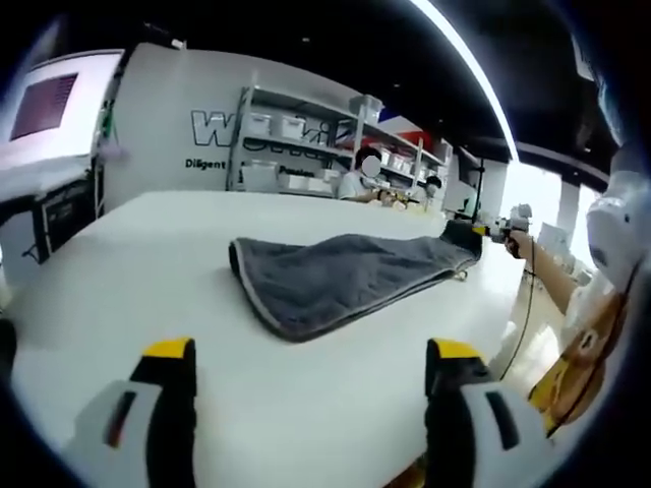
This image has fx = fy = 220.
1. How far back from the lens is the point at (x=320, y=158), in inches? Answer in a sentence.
The z-distance from the camera to the point at (x=320, y=158) is 122.1 in.
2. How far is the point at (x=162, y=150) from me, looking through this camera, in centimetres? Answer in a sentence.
Measured from the camera, the point at (x=162, y=150) is 184.5 cm away.
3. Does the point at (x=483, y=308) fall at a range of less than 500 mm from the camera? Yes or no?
Yes.
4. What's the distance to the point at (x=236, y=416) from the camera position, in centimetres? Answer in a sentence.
Looking through the camera, the point at (x=236, y=416) is about 8.7 cm away.
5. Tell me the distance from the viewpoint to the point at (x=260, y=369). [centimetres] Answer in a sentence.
Measured from the camera, the point at (x=260, y=369) is 12.8 cm away.
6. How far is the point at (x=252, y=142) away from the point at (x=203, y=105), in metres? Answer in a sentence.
The direct distance between the point at (x=252, y=142) and the point at (x=203, y=105) works out to 0.868 m.
